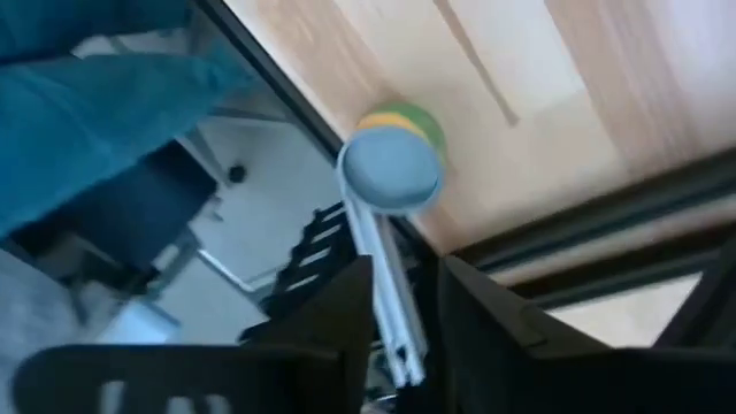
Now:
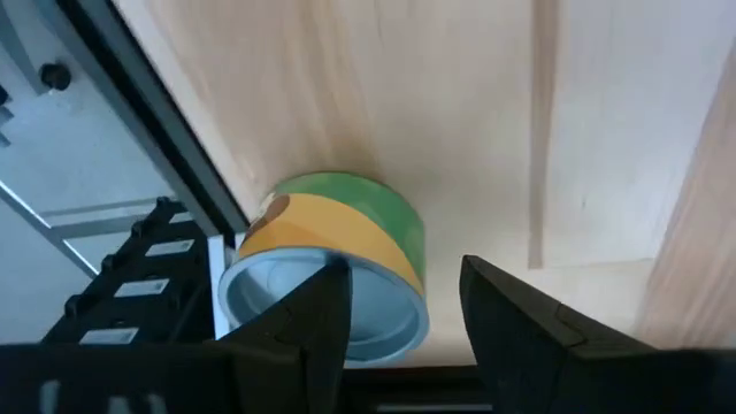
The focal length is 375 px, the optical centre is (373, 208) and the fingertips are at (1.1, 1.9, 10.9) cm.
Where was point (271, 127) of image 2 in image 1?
[346, 93]
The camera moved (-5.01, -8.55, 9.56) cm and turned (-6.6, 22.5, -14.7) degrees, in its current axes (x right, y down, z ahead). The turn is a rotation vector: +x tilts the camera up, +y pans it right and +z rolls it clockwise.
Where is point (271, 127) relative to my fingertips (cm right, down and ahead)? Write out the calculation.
In image 1: (346, 93)
Lens distortion: small
Corrected for the turn = (346, 93) rotated by (6.6, -22.5, 14.7) degrees = (224, 5)
Parallax in y = 5 − 127 = -122 px
Pixels from centre = 5 − 208 = -203 px
Depth = (focal length × move down − pixels from centre × move ahead) ÷ parallax = (375 × (-8.55) − (-203) × 9.56) ÷ (-122) = (-3206.25 − (-1940.68)) ÷ (-122) = -1265.57 ÷ (-122) = 10.4 cm
Right of the camera = (x − centre x) × depth ÷ focal length = (271 − 373) × 10.4 ÷ 375 = -2.8 cm
Down from the camera = (y − centre y) × depth ÷ focal length = (127 − 208) × 10.4 ÷ 375 = -2.2 cm
Offset = (right, down, depth) − fingertips = (-2.8, -2.2, 10.4) − (1.1, 1.9, 10.9) = (-3.9, -4.1, -0.5) cm
Is that point where the fingertips would close? no
